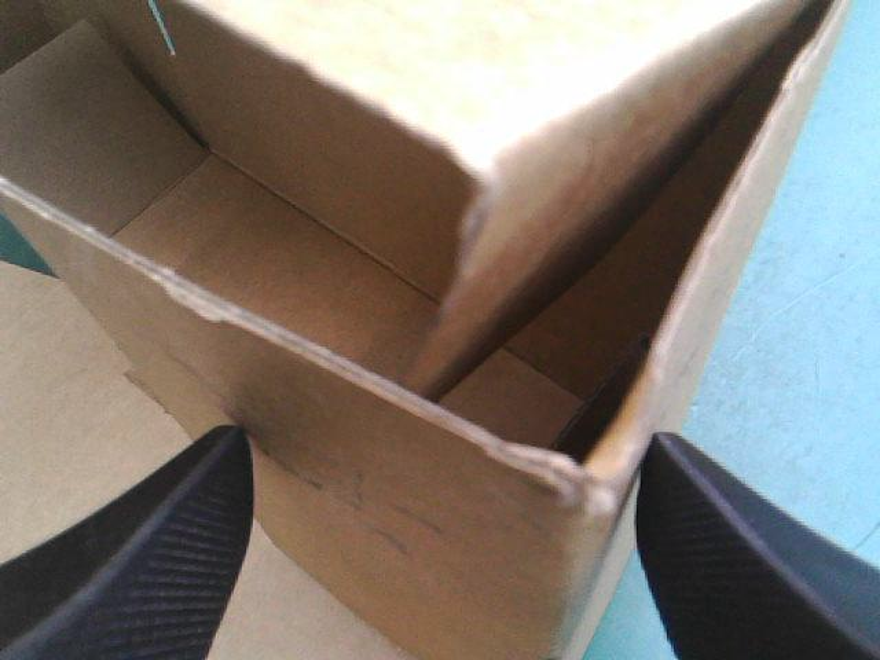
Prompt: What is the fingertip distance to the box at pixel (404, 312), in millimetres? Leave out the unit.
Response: 165

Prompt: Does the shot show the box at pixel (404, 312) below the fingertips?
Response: no

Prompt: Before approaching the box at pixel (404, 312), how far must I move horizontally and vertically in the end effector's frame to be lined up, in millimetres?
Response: 16 to the left; 33 down

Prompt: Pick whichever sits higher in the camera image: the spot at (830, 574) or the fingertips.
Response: the fingertips

